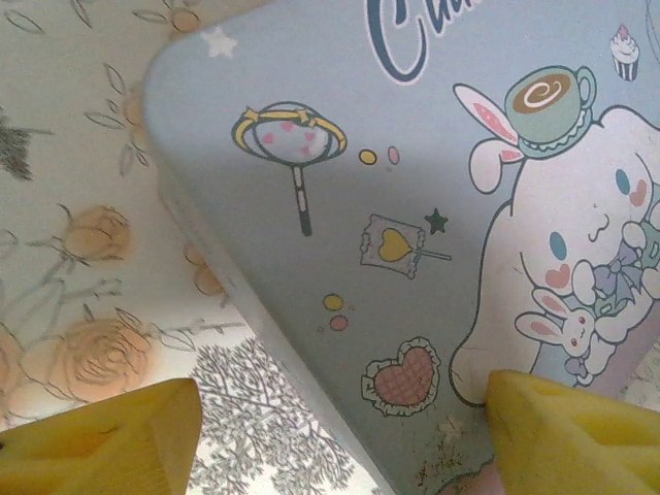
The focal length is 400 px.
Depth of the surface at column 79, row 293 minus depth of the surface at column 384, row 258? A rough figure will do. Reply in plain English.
Around 4 cm, I think.
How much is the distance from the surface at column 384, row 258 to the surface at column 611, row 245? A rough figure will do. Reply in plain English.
Looks like 7 cm.
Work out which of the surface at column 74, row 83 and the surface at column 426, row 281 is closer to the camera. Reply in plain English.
It's the surface at column 426, row 281.
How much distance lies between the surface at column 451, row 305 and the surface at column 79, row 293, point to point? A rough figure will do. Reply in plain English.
Around 11 cm, point to point.
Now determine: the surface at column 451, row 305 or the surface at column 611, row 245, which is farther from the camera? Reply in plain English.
My answer is the surface at column 611, row 245.
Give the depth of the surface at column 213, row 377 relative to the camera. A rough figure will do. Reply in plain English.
Around 14 cm.
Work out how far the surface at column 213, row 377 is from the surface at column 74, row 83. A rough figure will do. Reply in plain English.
About 11 cm, straight-line.
